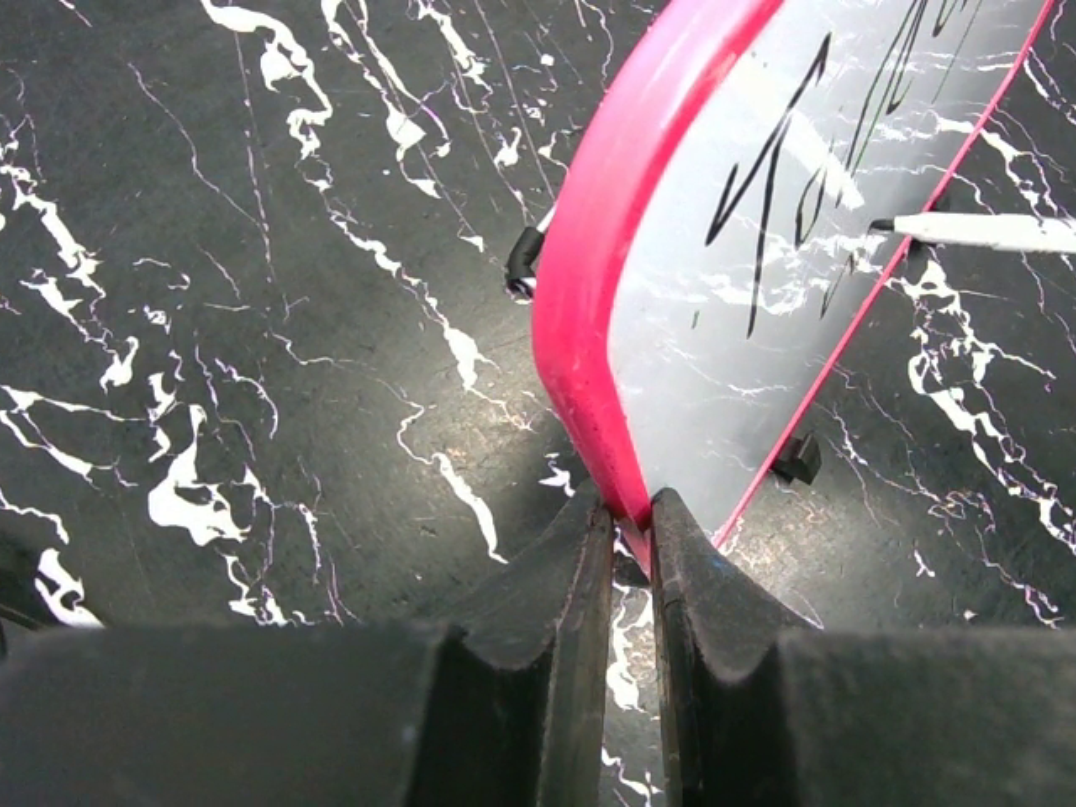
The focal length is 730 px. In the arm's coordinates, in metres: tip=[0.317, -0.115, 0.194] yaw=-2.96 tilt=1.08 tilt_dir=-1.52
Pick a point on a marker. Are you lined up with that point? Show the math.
Marker: pixel (1012, 234)
Where the gripper would land, going straight down: (534, 523)
Offset right in the image ≈ 0.112 m
Offset up in the image ≈ 0.076 m
Image right, in the arm's axes = (cos(yaw), sin(yaw)) = (cos(-2.96), sin(-2.96)) = (-0.984, -0.181)
Image up, in the arm's axes = (-sin(yaw), cos(yaw)) = (0.181, -0.984)
Move = offset right × image right + offset up × image up = 0.112 × (-0.984, -0.181) + 0.076 × (0.181, -0.984) = (-0.096, -0.095) m
New position = tip + move = (0.317, -0.115) + (-0.096, -0.095) = (0.221, -0.210) m
Distance to move = √((-0.096)² + (-0.095)²) = 0.135 m
Lined up (within 0.02 m)? 0.135 ≥ 0.02, so no
